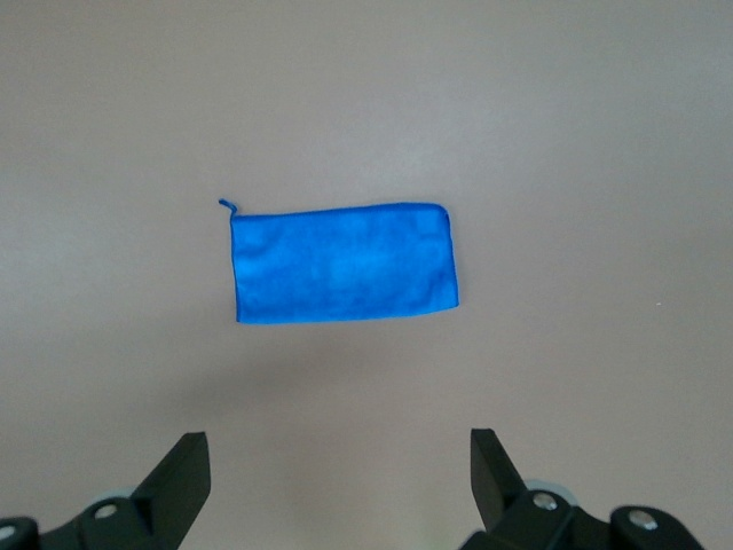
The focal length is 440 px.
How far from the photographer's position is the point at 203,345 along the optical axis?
1.991 feet

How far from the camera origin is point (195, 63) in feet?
1.827

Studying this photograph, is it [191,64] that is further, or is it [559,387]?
[559,387]

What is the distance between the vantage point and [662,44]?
0.562 m

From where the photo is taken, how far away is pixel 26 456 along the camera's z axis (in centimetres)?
62.3

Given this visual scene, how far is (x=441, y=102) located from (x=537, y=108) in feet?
0.411

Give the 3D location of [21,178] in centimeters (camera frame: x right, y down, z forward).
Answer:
(-45.4, -12.9, 57.3)

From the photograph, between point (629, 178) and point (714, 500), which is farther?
point (714, 500)

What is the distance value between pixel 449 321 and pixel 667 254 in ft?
1.019

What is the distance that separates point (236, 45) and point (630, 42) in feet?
1.645

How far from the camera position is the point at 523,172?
0.582 metres

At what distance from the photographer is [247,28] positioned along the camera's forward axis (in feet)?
1.810

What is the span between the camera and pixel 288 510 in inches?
25.22

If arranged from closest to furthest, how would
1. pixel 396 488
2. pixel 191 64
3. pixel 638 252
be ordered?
pixel 191 64 → pixel 638 252 → pixel 396 488

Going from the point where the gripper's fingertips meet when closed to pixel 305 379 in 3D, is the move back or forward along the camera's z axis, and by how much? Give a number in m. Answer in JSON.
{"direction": "forward", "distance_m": 0.451}

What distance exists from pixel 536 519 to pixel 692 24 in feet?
2.301

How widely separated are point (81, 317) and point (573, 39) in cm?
74.5

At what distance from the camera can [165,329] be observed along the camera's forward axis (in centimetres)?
60.3

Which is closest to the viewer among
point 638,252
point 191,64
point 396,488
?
point 191,64

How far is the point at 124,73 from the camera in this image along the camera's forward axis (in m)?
0.557

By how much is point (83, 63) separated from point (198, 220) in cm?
24.0

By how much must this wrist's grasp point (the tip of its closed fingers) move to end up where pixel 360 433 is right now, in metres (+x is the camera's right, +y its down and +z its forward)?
(-0.002, 0.162, 0.463)

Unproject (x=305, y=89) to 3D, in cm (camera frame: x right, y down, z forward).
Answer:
(-8.2, -23.8, 56.3)

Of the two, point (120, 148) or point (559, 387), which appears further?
point (559, 387)

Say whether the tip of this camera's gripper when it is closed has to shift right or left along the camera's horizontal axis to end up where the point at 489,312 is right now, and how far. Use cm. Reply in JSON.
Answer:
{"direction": "right", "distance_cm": 17.6}

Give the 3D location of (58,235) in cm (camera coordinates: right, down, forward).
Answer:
(-41.3, -5.5, 58.4)

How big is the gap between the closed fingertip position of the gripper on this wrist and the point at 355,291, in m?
0.436
